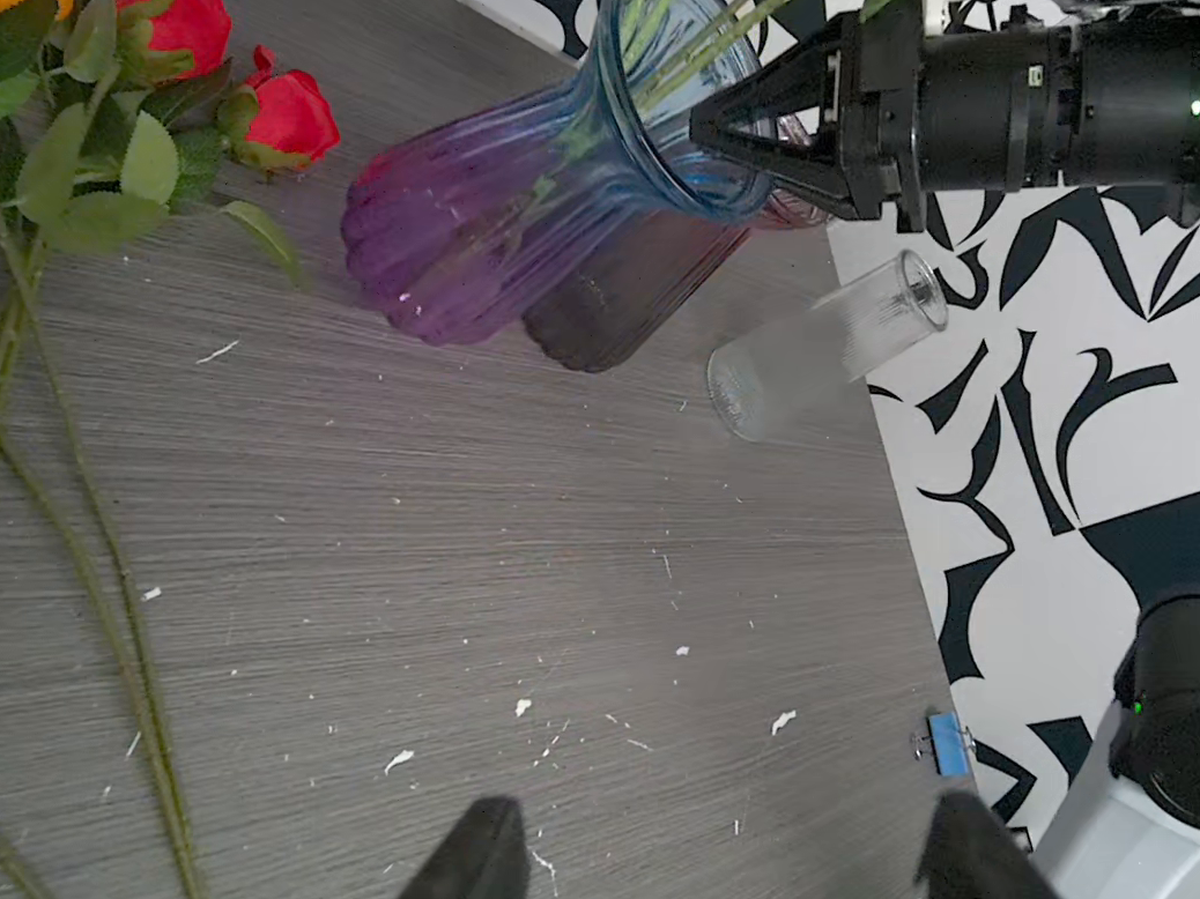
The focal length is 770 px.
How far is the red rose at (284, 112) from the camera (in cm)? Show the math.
Physical size ≈ 5.6 cm
Edges: (252, 167), (308, 75)
Apparent size = √((308 - 252)² + (167 - 75)²) = 108 px
Distance = focal length · physical size / apparent size = 770 · 5.6 / 108 = 39.9 cm
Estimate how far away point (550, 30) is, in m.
0.716
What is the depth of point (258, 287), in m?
0.423
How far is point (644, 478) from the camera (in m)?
0.590
